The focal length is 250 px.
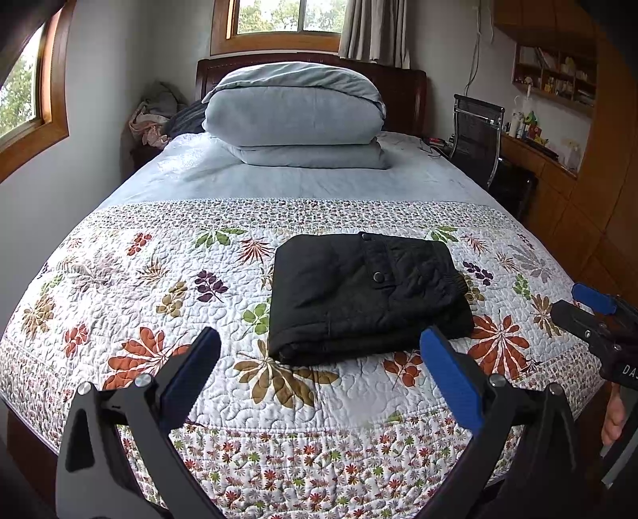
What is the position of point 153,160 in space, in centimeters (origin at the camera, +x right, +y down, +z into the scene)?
(-90.8, -55.4, 101.3)

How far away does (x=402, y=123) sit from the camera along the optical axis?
171.3cm

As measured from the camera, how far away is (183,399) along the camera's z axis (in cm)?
7.2

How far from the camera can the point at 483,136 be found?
1105mm

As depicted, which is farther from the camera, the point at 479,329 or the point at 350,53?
the point at 350,53

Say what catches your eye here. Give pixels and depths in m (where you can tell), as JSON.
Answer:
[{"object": "wooden desk", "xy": [538, 159]}, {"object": "black office chair", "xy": [478, 139], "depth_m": 1.164}, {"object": "floral quilt", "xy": [159, 303], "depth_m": 0.384}]

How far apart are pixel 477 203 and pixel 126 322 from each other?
1.160 meters

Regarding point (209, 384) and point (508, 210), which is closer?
point (209, 384)

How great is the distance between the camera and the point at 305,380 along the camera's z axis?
1.042 feet

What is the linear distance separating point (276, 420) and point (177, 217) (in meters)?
0.608

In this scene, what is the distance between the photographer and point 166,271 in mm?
455

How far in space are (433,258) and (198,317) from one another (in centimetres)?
42.7

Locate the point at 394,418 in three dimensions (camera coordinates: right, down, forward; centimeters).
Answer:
(10.0, 21.2, 27.4)

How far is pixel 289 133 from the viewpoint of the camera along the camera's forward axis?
2.745ft

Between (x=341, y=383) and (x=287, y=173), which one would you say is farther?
(x=287, y=173)

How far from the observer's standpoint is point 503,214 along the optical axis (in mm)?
782

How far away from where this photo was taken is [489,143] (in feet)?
3.511

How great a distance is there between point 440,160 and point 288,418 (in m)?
1.504
